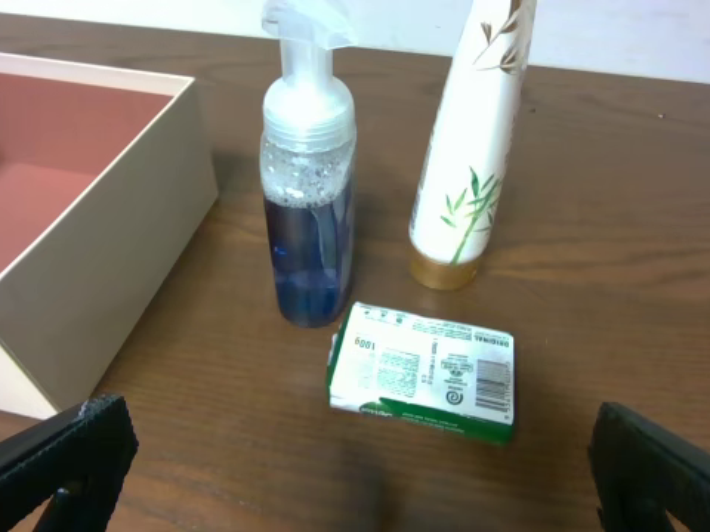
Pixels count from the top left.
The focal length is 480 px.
1. Reading the image from its top edge downward, does the white printed tube come after the green-and-white packet at pixel [422, 370]?
No.
2. If a banner gradually covered the image from the bottom up, which of the green-and-white packet at pixel [422, 370] or the white printed tube would be hidden first?
The green-and-white packet.
